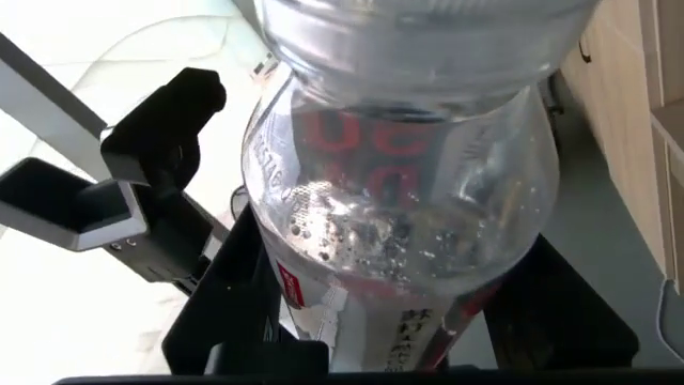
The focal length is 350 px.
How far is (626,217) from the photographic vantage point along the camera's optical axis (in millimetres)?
1264

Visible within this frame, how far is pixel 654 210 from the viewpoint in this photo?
85.1 cm

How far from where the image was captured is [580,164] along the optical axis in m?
1.507

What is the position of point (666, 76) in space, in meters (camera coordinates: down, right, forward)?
(-0.207, 0.589, 0.633)

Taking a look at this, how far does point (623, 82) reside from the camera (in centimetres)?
77.1

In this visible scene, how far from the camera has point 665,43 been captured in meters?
0.597

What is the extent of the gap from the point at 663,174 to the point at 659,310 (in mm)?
539

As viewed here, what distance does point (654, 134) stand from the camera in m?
0.686

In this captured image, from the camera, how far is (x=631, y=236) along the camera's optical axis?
1.215m

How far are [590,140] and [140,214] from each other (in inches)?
71.03

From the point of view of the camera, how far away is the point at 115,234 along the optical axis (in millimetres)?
283

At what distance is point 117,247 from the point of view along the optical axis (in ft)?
0.986

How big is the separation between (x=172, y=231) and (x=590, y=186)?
5.321 ft

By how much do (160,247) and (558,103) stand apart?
1.931 m

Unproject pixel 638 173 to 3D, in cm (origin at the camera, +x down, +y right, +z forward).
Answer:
(-4.3, 76.0, 88.9)

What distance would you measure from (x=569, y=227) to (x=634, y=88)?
32.13 inches

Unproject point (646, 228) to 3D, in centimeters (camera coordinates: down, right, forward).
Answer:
(10.8, 87.4, 99.7)
